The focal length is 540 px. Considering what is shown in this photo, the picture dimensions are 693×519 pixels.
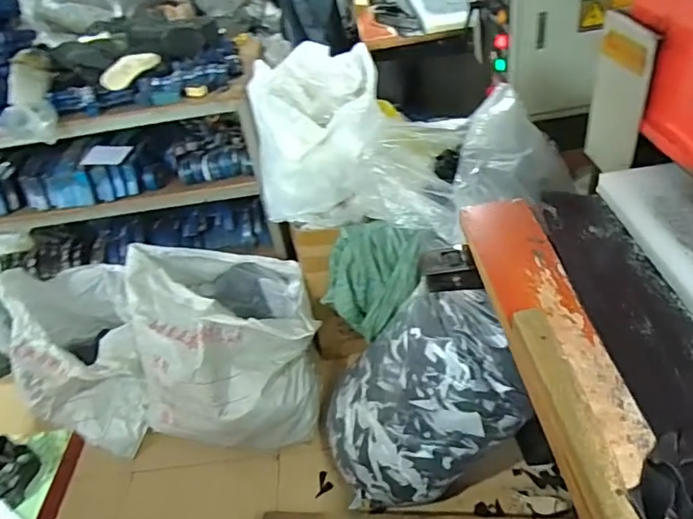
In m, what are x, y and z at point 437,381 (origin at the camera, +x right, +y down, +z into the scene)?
(0.224, 0.301, 1.341)

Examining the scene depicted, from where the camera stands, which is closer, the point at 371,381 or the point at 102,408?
the point at 371,381

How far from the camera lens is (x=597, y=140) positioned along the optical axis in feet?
3.653

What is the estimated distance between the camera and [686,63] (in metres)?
0.821

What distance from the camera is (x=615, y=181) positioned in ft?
3.048

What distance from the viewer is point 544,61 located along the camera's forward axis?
1.365m

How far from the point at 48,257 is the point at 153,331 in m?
0.587

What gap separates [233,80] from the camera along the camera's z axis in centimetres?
162.2

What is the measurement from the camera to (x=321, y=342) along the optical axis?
6.605 feet

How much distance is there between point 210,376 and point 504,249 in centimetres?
108.5

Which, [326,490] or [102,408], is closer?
[326,490]

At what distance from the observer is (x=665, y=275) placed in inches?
30.59

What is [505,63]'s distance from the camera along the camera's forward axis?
1.393 m

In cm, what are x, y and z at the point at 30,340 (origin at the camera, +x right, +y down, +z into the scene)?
(-94.3, 24.3, 162.1)

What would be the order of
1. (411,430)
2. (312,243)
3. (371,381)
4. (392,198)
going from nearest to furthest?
1. (392,198)
2. (411,430)
3. (371,381)
4. (312,243)

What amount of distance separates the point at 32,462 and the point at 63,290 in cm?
104.6

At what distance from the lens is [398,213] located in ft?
3.737

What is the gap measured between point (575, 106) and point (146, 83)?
4.028 ft

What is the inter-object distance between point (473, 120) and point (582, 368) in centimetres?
68.0

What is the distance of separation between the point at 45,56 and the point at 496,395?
5.321 feet

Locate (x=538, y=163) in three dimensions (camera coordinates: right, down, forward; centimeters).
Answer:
(42.3, -21.2, 119.6)

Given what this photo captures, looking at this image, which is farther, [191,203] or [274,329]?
[191,203]

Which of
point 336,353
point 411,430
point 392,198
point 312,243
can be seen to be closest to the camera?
point 392,198
